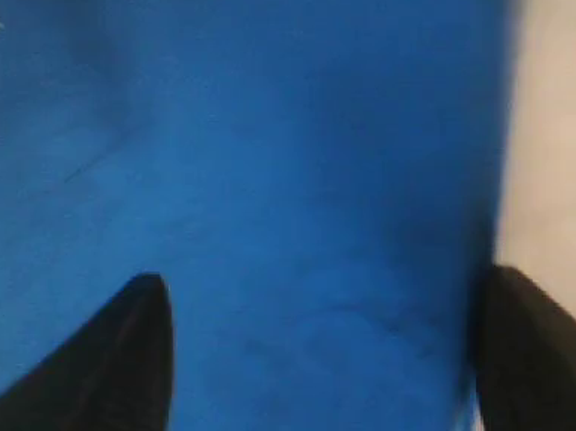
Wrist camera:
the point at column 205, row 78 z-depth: 5.6 inches
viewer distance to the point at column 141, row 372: 4.0 inches
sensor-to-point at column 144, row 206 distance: 6.1 inches
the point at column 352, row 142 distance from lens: 5.1 inches
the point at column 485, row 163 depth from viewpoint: 4.8 inches
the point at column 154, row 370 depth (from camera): 4.2 inches
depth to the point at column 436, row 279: 4.9 inches
